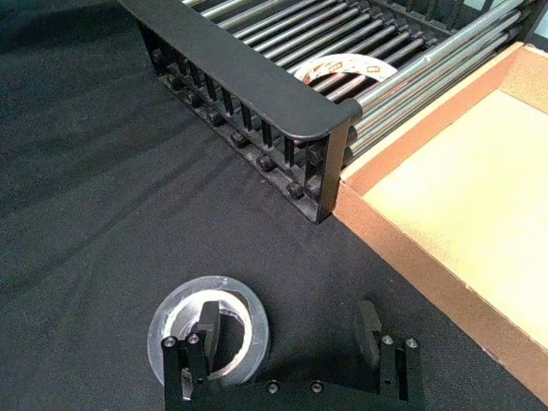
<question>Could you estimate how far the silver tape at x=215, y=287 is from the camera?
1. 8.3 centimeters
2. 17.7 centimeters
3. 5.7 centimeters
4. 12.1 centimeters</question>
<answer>2</answer>
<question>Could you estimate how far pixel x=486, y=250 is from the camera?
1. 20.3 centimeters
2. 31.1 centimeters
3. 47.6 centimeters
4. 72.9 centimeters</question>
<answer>1</answer>
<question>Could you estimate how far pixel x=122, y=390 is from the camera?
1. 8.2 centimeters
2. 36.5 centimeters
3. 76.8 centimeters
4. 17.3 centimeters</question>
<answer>4</answer>
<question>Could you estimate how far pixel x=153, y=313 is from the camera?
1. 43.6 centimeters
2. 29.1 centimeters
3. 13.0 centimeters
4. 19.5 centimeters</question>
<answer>4</answer>
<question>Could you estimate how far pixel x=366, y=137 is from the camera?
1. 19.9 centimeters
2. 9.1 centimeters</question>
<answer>1</answer>
